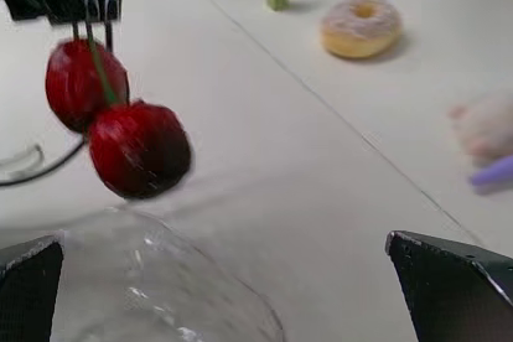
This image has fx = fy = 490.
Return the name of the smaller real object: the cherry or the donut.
the cherry
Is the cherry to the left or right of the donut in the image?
left
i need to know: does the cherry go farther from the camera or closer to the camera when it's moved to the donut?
farther
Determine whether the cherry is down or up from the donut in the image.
down
